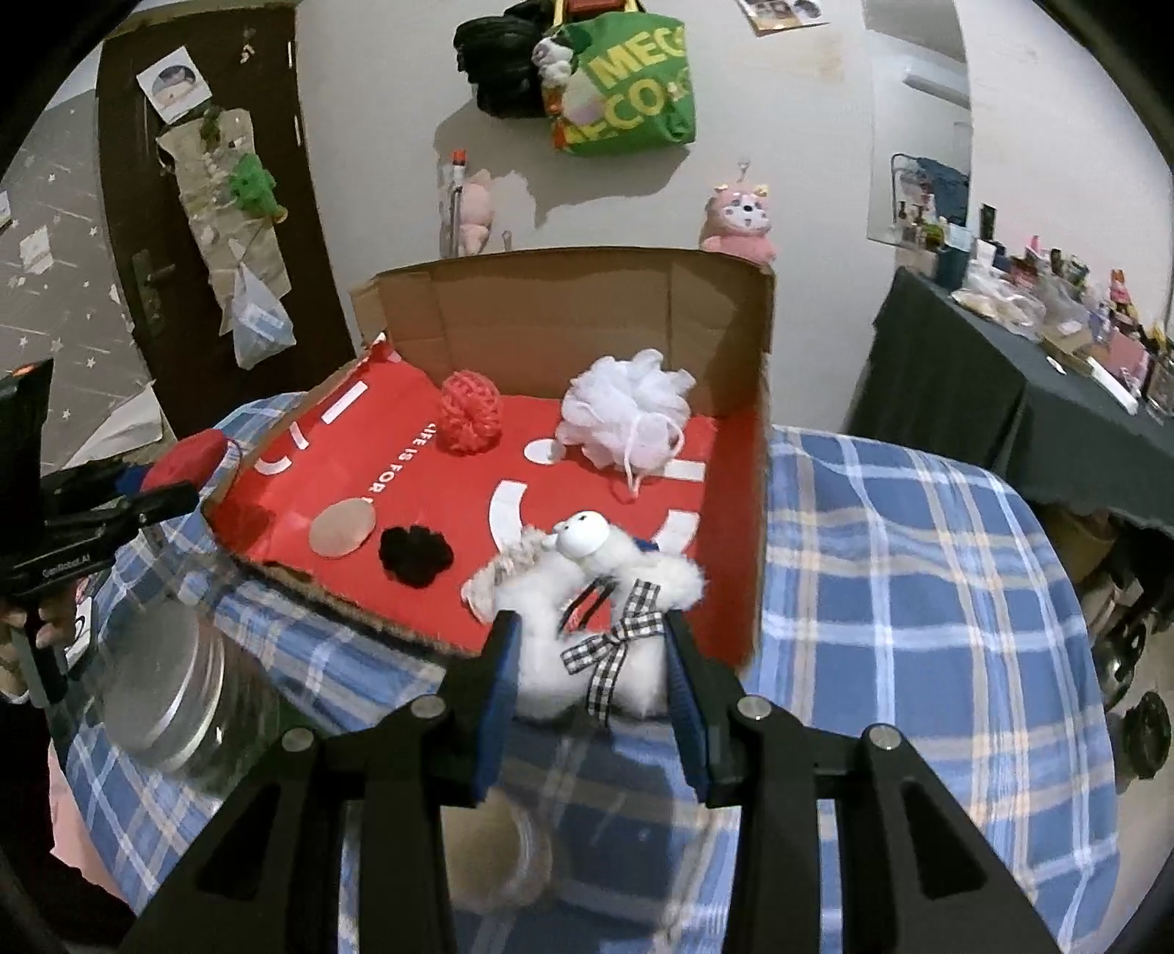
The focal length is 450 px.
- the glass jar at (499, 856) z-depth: 9.0 cm
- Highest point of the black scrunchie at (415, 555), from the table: 3.2 cm
